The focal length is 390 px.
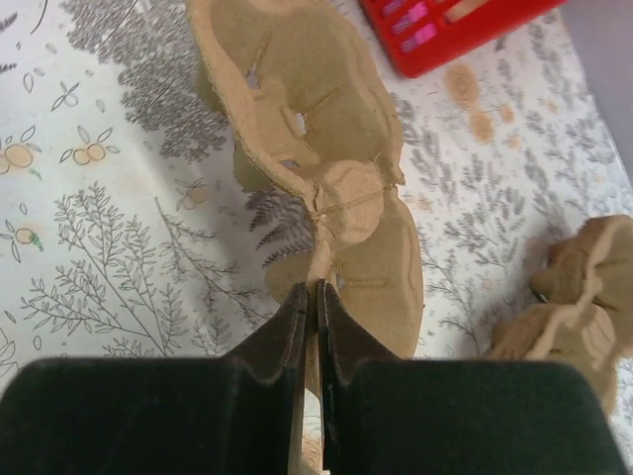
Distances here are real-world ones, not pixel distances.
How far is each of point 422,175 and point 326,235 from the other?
0.628 ft

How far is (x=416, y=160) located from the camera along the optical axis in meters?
0.317

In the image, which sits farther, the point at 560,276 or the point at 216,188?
the point at 560,276

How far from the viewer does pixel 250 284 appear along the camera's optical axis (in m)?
0.254

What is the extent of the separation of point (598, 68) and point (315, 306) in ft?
1.598

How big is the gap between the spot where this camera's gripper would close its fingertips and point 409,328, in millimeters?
76

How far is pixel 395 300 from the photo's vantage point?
19.5 centimetres

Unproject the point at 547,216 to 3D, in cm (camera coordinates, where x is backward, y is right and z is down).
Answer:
(-38.1, 22.8, -2.5)

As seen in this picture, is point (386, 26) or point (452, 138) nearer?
point (386, 26)

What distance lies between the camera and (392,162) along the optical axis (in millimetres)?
187

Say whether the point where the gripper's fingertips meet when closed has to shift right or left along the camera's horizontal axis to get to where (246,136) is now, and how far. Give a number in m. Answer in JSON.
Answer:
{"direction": "left", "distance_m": 0.024}

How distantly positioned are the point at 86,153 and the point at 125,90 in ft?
0.147

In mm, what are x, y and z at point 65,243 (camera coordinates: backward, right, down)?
(-213, -139, 1)

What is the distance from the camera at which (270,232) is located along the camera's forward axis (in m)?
0.262

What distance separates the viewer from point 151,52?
9.36 inches

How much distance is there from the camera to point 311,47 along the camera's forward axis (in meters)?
0.193

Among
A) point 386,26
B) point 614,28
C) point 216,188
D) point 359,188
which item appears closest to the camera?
point 359,188

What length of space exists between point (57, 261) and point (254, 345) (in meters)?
0.179

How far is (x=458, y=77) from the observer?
0.343 metres

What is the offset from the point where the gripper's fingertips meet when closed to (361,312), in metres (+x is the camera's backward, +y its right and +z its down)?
(-0.048, 0.024, 0.016)

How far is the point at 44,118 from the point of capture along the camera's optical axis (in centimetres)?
21.2

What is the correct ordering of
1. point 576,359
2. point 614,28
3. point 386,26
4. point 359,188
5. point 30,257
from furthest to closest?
point 614,28
point 576,359
point 386,26
point 30,257
point 359,188

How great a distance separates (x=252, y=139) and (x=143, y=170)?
123 mm

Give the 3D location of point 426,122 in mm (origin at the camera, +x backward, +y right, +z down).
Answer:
(-324, 92, -100)

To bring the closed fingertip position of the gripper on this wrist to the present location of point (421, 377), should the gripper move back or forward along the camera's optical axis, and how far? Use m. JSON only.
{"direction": "back", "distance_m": 0.116}

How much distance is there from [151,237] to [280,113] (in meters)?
0.106
